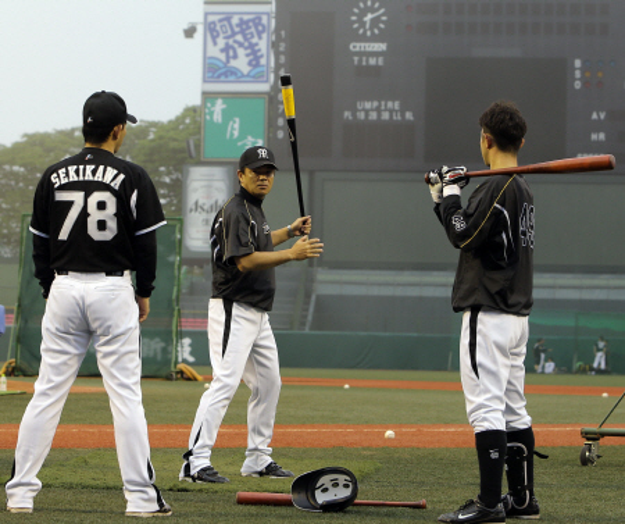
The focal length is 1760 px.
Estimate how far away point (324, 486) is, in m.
8.719
